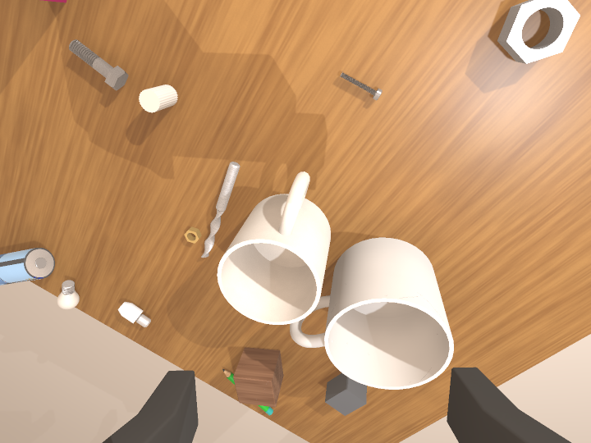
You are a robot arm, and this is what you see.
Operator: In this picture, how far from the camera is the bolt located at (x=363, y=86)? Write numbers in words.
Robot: two hundred forty-two millimetres
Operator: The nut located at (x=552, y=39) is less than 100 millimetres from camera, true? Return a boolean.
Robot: false
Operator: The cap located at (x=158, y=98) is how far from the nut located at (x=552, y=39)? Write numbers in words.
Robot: two hundred fifty-two millimetres
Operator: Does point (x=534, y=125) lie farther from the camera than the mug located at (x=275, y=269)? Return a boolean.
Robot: false
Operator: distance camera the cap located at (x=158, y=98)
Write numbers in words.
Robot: two hundred forty-nine millimetres
